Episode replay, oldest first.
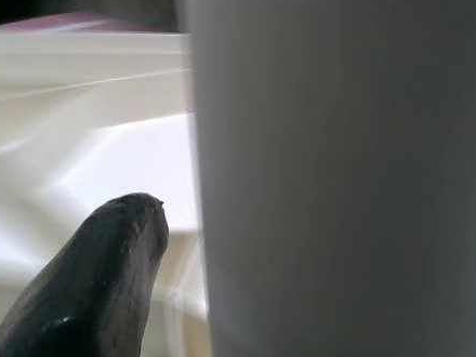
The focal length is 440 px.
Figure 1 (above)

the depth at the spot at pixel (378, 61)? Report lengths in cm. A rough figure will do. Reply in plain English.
Depth: 5 centimeters.
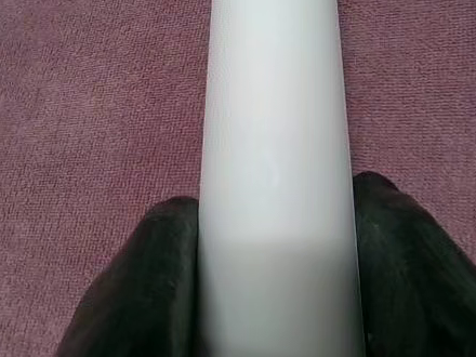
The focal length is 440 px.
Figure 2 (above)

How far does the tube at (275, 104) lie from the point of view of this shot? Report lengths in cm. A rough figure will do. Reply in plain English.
I'd estimate 9 centimeters.
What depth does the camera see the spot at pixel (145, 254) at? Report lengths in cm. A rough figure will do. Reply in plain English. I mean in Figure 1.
Roughly 8 centimeters from the viewpoint.
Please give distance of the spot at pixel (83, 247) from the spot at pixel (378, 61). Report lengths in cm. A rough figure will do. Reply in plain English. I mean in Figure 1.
Straight line: 5 centimeters.
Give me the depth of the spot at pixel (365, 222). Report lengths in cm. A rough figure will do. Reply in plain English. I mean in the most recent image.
Looks like 8 centimeters.
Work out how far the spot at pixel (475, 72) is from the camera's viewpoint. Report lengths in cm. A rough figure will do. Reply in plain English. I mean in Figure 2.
Maybe 11 centimeters.
